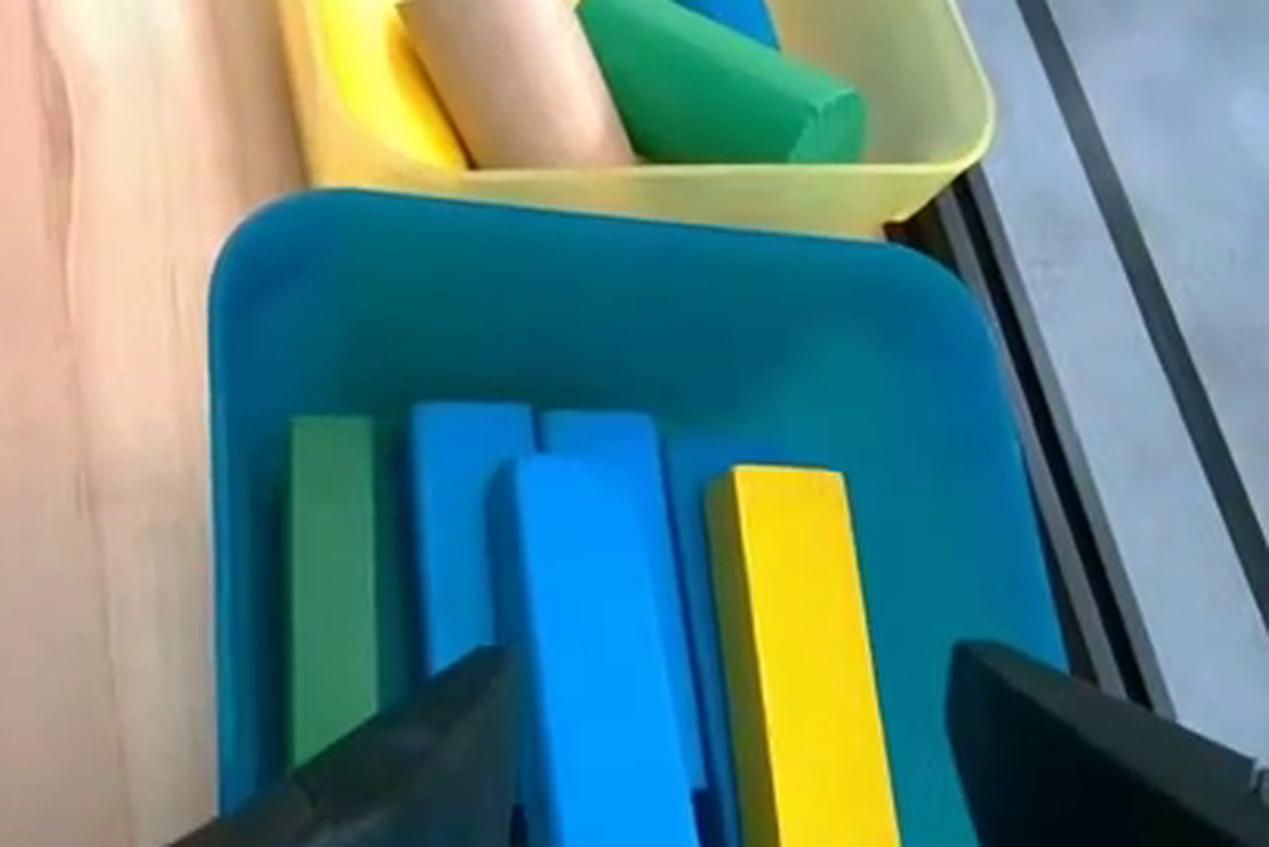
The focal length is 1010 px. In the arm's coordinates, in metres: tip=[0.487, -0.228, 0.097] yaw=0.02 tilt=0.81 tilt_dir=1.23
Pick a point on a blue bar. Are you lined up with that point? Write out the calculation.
Blue bar: at (591, 674)
Where the gripper would land if lowered straight down: (556, 781)
Gap right in the picture ≈ 0.005 m
Gap up in the picture ≈ 0.018 m
Picture right, in the arm's axes = (cos(yaw), sin(yaw)) = (cos(0.02), sin(0.02)) = (1.000, 0.020)
Picture up, in the arm's axes = (-sin(yaw), cos(yaw)) = (-0.020, 1.000)
Move = gap right · picture right + gap up · picture up = 0.005 · (1.000, 0.020) + 0.018 · (-0.020, 1.000) = (0.005, 0.018) m
Target = tip + move = (0.487, -0.228) + (0.005, 0.018) = (0.492, -0.210) m
Length of the move = √(0.005² + 0.018²) = 0.019 m
Lined up (within 0.02 m)? 0.019 < 0.02, so yes
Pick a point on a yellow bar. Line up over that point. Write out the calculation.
Yellow bar: at (795, 665)
Where the gripper would land if lowered straight down: (556, 781)
Gap right in the picture ≈ 0.042 m
Gap up in the picture ≈ 0.021 m
Picture right, in the arm's axes = (cos(yaw), sin(yaw)) = (cos(0.02), sin(0.02)) = (1.000, 0.020)
Picture up, in the arm's axes = (-sin(yaw), cos(yaw)) = (-0.020, 1.000)
Move = gap right · picture right + gap up · picture up = 0.042 · (1.000, 0.020) + 0.021 · (-0.020, 1.000) = (0.042, 0.022) m
Target = tip + move = (0.487, -0.228) + (0.042, 0.022) = (0.529, -0.206) m
Length of the move = √(0.042² + 0.022²) = 0.047 m
Lined up already (within 0.02 m)? 0.047 ≥ 0.02, so no
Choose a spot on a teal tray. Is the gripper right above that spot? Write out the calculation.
Teal tray: at (286, 318)
Where the gripper would land if lowered straight down: (556, 781)
Gap right in the picture ≈ -0.051 m
Gap up in the picture ≈ 0.061 m
Picture right, in the arm's axes = (cos(yaw), sin(yaw)) = (cos(0.02), sin(0.02)) = (1.000, 0.020)
Picture up, in the arm's axes = (-sin(yaw), cos(yaw)) = (-0.020, 1.000)
Move = gap right · picture right + gap up · picture up = -0.051 · (1.000, 0.020) + 0.061 · (-0.020, 1.000) = (-0.052, 0.060) m
Target = tip + move = (0.487, -0.228) + (-0.052, 0.060) = (0.435, -0.168) m
Length of the move = √((-0.052)² + 0.060²) = 0.079 m
Lined up (within 0.02 m)? 0.079 ≥ 0.02, so no
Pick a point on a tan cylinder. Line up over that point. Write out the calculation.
Tan cylinder: at (516, 76)
Where the gripper would land if lowered straight down: (556, 781)
Gap right in the picture ≈ -0.019 m
Gap up in the picture ≈ 0.119 m
Picture right, in the arm's axes = (cos(yaw), sin(yaw)) = (cos(0.02), sin(0.02)) = (1.000, 0.020)
Picture up, in the arm's axes = (-sin(yaw), cos(yaw)) = (-0.020, 1.000)
Move = gap right · picture right + gap up · picture up = -0.019 · (1.000, 0.020) + 0.119 · (-0.020, 1.000) = (-0.021, 0.119) m
Target = tip + move = (0.487, -0.228) + (-0.021, 0.119) = (0.466, -0.109) m
Length of the move = √((-0.021)² + 0.119²) = 0.121 m
Lined up already (within 0.02 m)? 0.121 ≥ 0.02, so no
